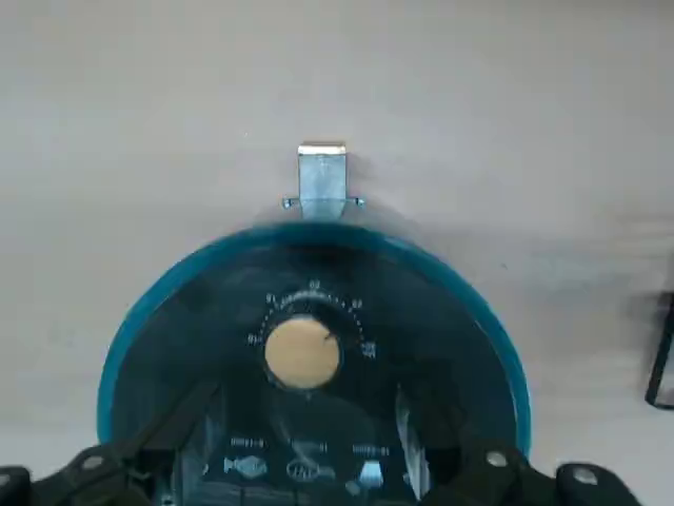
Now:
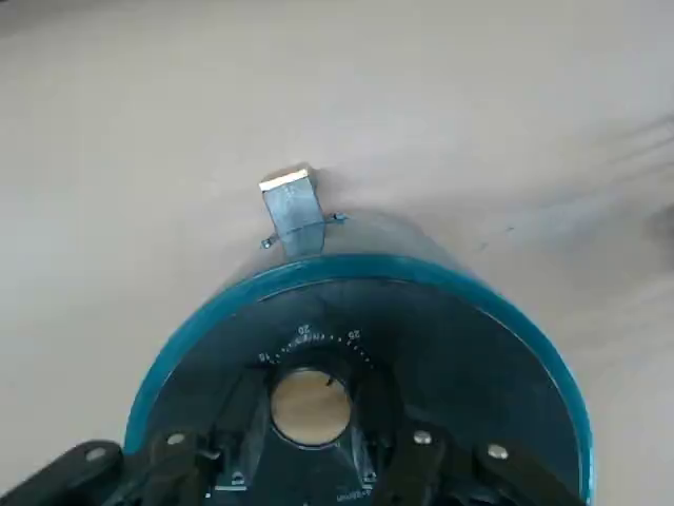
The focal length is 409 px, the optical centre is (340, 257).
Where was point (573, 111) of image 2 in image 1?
[598, 176]
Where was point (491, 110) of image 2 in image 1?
[525, 150]
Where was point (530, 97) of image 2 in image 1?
[564, 150]
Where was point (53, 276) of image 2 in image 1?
[66, 172]
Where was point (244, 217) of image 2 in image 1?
[266, 175]
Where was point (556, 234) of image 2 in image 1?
[546, 283]
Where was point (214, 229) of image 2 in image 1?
[234, 176]
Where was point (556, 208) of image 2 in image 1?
[554, 259]
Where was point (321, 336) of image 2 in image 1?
[328, 296]
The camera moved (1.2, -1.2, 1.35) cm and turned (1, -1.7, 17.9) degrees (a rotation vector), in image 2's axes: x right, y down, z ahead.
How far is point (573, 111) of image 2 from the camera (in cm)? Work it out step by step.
Match in image 1: (598, 176)
Lens distortion: small
With the camera's turn undone = (598, 176) rotated by (-1, 1.7, -17.9) degrees = (577, 104)
Disparity in y = 104 - 111 = -7 px, too small to triangulate
Depth ≈ 39.9 cm
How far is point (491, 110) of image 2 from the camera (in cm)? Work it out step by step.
Match in image 1: (525, 150)
Lens distortion: small
With the camera's turn undone = (525, 150) rotated by (-1, 1.7, -17.9) degrees = (497, 102)
Disparity in y = 102 - 110 = -8 px, too small to triangulate
Depth ≈ 40.1 cm
